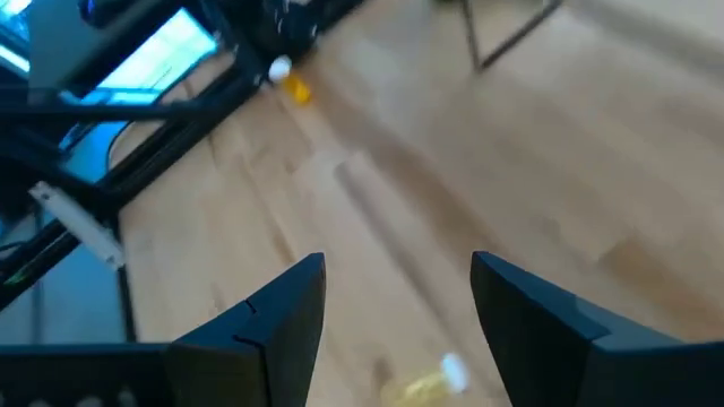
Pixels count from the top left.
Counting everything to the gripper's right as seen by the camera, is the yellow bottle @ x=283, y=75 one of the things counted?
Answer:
no
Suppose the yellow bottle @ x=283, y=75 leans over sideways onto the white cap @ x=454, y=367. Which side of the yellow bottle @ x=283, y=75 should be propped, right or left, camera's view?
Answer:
right
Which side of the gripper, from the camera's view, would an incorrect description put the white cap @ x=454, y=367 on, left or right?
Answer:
left
